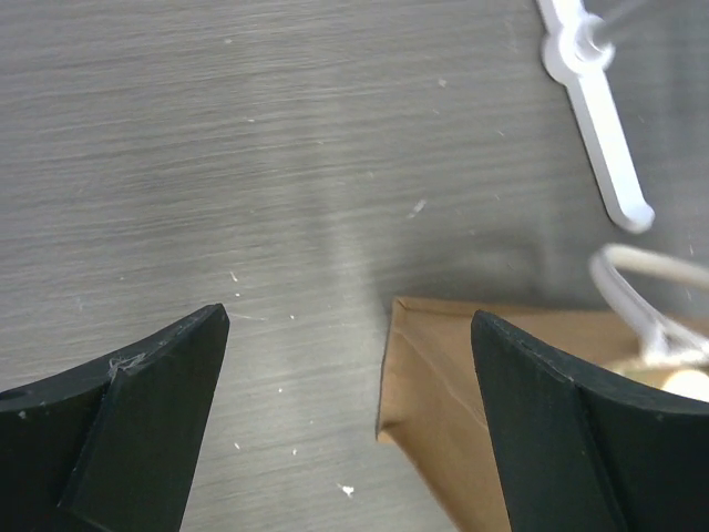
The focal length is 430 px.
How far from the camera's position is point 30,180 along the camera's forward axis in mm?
377

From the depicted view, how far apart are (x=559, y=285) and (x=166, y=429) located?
43.0 cm

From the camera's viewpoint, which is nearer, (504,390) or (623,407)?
(623,407)

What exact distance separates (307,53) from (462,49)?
0.487 feet

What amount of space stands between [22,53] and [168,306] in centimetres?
24.8

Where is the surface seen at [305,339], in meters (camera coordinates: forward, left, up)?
(0.420, 0.048, -0.069)

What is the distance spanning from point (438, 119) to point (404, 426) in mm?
297

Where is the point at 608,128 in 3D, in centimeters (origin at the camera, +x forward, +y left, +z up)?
(41.6, -24.7, 13.6)

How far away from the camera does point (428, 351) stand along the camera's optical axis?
32.9cm

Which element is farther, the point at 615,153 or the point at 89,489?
the point at 615,153

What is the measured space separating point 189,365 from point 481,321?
8.8cm

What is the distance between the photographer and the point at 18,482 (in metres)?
0.061

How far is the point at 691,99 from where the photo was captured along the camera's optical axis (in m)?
0.445

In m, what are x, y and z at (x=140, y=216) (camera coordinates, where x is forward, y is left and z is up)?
(0.390, 0.195, 0.047)

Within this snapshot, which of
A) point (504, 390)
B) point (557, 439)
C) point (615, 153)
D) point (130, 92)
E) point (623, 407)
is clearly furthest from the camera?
point (615, 153)

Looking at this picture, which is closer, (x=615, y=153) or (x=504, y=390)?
(x=504, y=390)

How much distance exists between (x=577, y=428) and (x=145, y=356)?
94 millimetres

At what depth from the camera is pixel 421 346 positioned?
13.46 inches

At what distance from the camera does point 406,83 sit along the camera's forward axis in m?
0.408

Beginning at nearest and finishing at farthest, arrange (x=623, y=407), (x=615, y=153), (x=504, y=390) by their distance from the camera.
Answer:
1. (x=623, y=407)
2. (x=504, y=390)
3. (x=615, y=153)

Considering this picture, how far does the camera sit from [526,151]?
42.9 centimetres

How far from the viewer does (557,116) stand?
43.0 cm

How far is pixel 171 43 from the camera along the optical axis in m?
0.380
